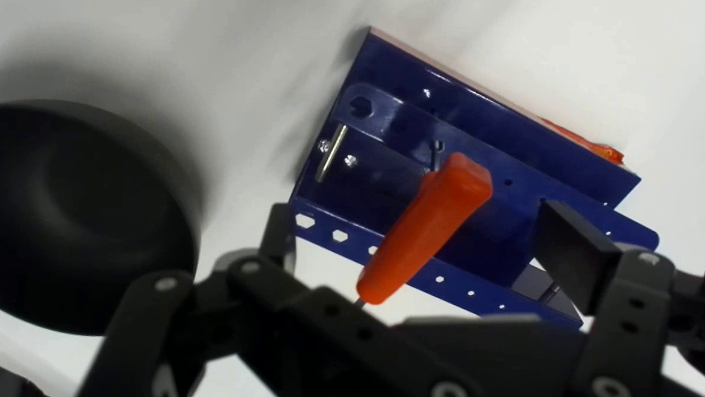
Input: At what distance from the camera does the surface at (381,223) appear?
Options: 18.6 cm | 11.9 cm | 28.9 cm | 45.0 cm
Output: 28.9 cm
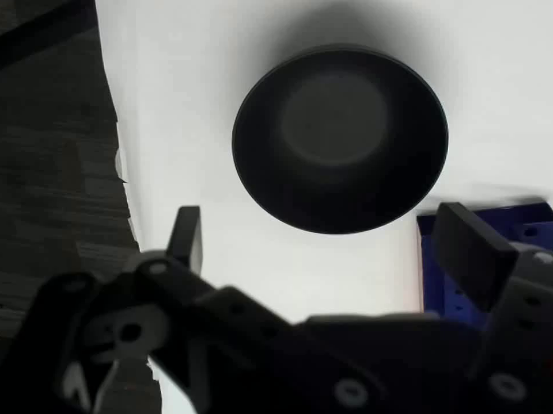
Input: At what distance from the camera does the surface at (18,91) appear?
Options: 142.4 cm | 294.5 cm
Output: 142.4 cm
